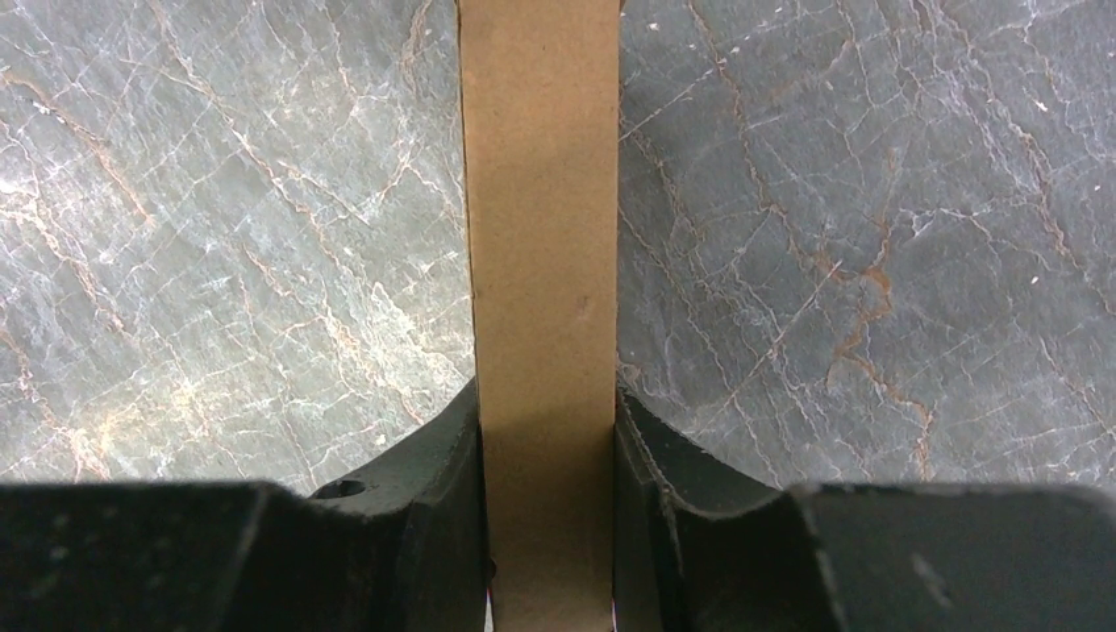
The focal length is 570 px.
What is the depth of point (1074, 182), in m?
0.16
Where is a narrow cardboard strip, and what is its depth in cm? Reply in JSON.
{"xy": [540, 45], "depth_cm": 8.5}
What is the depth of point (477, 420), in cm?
10.6
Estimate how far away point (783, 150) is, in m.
0.17
